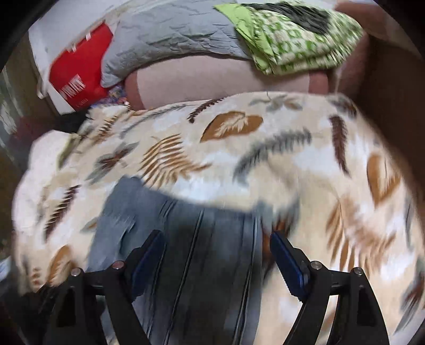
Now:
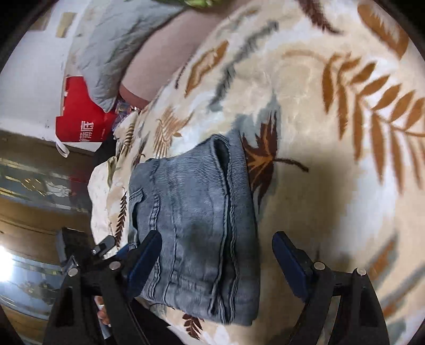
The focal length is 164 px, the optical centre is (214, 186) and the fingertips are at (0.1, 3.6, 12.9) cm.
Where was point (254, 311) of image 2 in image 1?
out of view
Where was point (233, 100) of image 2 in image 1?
[258, 182]
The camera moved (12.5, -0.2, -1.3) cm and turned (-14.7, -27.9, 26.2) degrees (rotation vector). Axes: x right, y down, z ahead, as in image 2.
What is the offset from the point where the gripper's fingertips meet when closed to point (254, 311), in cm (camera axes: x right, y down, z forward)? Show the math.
Same point in image 1: out of view, so can't triangulate
Depth ≈ 11.0 cm
Right of the camera ≈ 3.5 cm
Down from the camera ≈ 11.1 cm
From the fingertips = (right, down, depth) - fingertips = (3.5, 11.1, 11.0) - (0.1, 3.6, 12.9) = (3.4, 7.5, -1.9) cm
Is that point where the fingertips would close? no
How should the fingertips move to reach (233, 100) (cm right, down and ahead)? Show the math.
Same point in image 1: (258, 182)
Lens distortion: large, but it has little effect on this depth
Corrected for the turn = (258, 182) rotated by (14.7, 27.9, -26.2) degrees = (349, 81)
Shift in x = 349 - 233 = 116 px
Pixels from centre = 349 - 214 = 135 px
Depth = (focal length × move right - pixels from centre × move ahead) / shift = (164 × 12.5 - 135 × (-1.3)) / 116 = (2050 - (-175.5)) / 116 = 2225.5 / 116 = 19.2 cm
Right of the camera ≈ 2.4 cm
Down from the camera ≈ -11.3 cm
From the fingertips = (right, down, depth) - fingertips = (2.4, -11.3, 19.2) - (0.1, 3.6, 12.9) = (2.3, -14.9, 6.3) cm
Is that point where the fingertips would close? no
